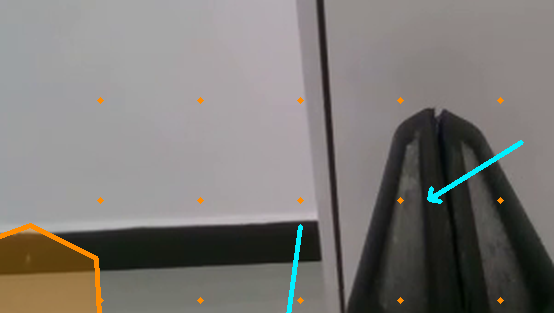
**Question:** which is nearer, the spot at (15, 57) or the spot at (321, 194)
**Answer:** spot at (321, 194)

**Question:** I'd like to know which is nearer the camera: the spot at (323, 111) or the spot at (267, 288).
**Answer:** spot at (323, 111)

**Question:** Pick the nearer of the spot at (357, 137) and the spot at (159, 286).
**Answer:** spot at (357, 137)

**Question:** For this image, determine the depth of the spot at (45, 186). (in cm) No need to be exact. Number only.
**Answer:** 74

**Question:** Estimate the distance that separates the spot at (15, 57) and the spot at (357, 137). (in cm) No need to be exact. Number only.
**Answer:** 44

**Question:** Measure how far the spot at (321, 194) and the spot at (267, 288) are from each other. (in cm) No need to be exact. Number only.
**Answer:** 45

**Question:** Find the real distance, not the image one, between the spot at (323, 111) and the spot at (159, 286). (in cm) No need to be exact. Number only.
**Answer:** 55

